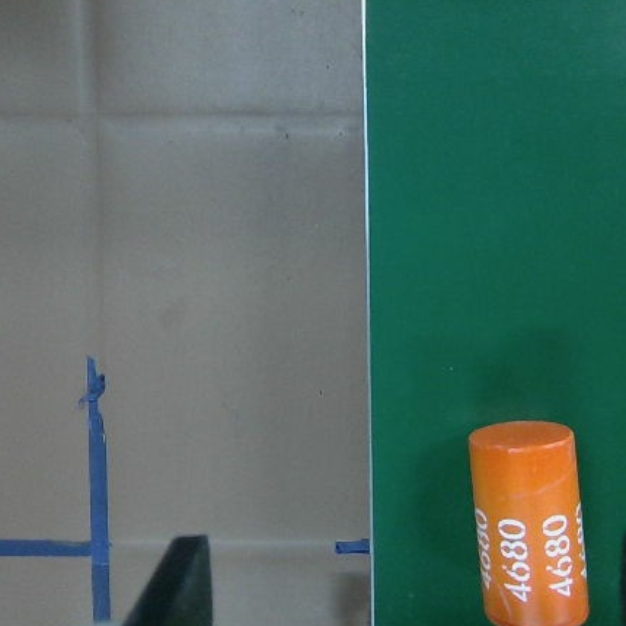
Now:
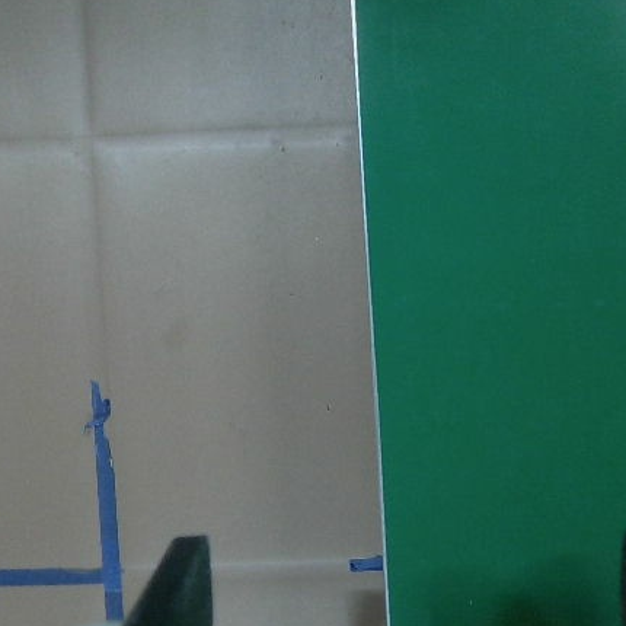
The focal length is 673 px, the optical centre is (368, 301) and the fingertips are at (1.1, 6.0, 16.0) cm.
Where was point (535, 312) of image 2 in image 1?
[528, 309]
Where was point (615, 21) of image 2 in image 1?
[617, 25]
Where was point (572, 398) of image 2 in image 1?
[561, 395]
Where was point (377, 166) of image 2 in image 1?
[381, 157]
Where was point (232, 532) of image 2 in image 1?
[221, 510]
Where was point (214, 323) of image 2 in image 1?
[212, 305]
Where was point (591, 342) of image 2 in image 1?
[582, 341]
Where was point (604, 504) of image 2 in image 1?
[589, 498]
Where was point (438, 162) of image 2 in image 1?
[441, 155]
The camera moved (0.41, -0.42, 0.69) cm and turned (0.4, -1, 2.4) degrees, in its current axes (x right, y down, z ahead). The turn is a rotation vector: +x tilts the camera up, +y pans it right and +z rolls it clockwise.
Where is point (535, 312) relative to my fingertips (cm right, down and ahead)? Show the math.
Match in image 1: (528, 309)
Lens distortion: small
With the camera's turn undone = (528, 309) rotated by (-0.4, 1, -2.4) degrees = (541, 307)
Parallax in x = 541 - 535 = 6 px, too small to triangulate
Depth by eye ≈ 30.6 cm
Right of the camera = (x - centre x) * depth / focal length = (535 - 368) * 30.6 / 673 = 7.6 cm
Down from the camera = (y - centre y) * depth / focal length = (312 - 301) * 30.6 / 673 = 0.5 cm
Offset = (right, down, depth) - fingertips = (7.6, 0.5, 30.6) - (1.1, 6.0, 16.0) = (6.5, -5.5, 14.6) cm
Is that point where the fingertips would close? no
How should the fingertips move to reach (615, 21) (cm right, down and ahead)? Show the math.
Match in image 1: (617, 25)
Lens distortion: small
With the camera's turn undone = (617, 25) rotated by (-0.4, 1, -2.4) degrees = (618, 18)
Parallax in x = 618 - 615 = 3 px, too small to triangulate
Depth by eye ≈ 29.8 cm
Right of the camera = (x - centre x) * depth / focal length = (615 - 368) * 29.8 / 673 = 10.9 cm
Down from the camera = (y - centre y) * depth / focal length = (21 - 301) * 29.8 / 673 = -12.4 cm
Offset = (right, down, depth) - fingertips = (10.9, -12.4, 29.8) - (1.1, 6.0, 16.0) = (9.8, -18.4, 13.8) cm
Is that point where the fingertips would close? no
